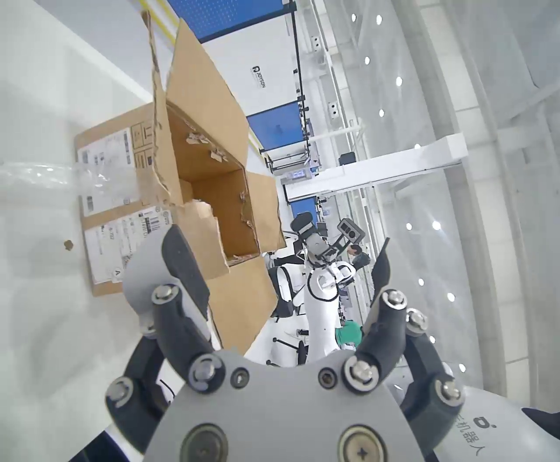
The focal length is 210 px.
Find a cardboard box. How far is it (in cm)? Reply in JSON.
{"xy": [181, 148], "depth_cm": 38.5}
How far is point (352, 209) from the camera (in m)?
7.665
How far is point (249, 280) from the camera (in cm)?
39.8
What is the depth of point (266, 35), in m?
2.106
